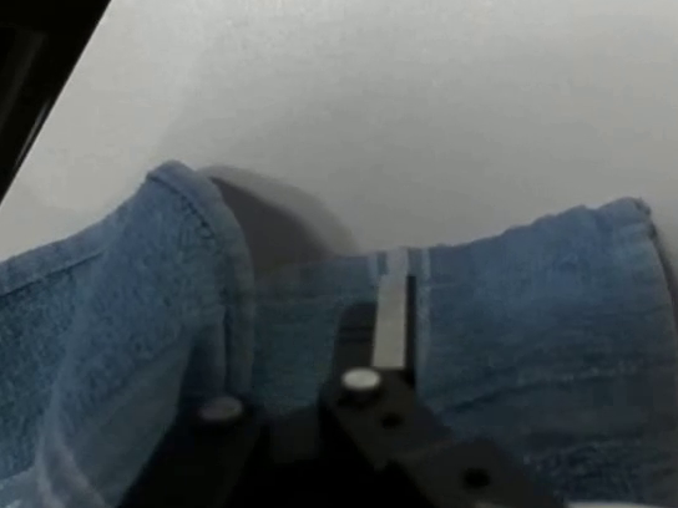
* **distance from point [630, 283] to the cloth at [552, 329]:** 19 mm
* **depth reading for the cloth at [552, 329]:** 175 mm
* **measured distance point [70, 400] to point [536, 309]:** 94 mm
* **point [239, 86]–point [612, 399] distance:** 117 mm
